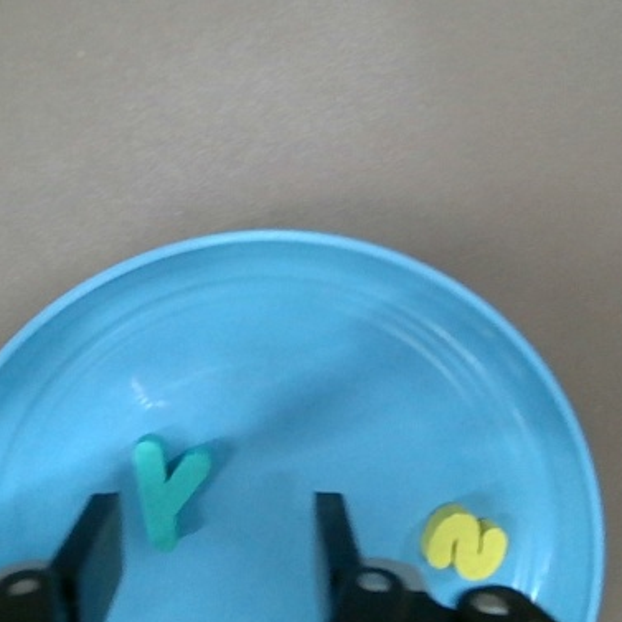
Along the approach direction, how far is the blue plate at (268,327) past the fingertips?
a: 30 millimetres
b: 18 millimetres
a
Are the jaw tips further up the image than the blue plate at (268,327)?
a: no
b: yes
a
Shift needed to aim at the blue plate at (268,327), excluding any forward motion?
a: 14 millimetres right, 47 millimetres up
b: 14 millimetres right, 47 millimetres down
a
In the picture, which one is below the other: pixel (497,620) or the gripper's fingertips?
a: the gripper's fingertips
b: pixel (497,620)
b
